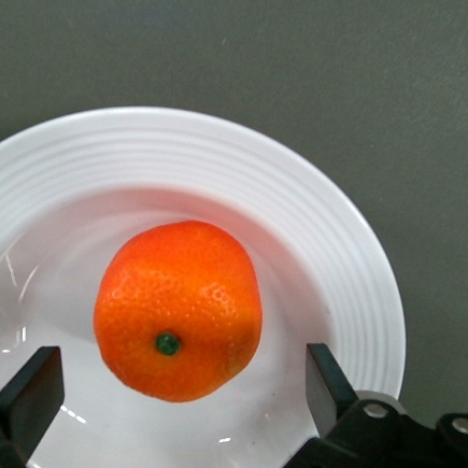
The plate at pixel (x=4, y=258) — how far ahead of the fingertips along the approach axis?
a. 4.0 cm b. 7.8 cm c. 2.0 cm
c.
For alignment with the orange at pixel (x=179, y=303), what lateral step should the arm take?
Left 0.1 cm.
You're trying to reach the plate at pixel (x=4, y=258). Move left or right?
a. right b. left
b.
My hand camera: how far up or down to the orange at pixel (x=179, y=303) from my aim?
a. up 3.3 cm b. down 3.3 cm
a.
How much should the hand move up or down, in its own frame, to line up with the plate at pixel (x=4, y=258)?
a. up 4.1 cm b. down 4.1 cm
a.
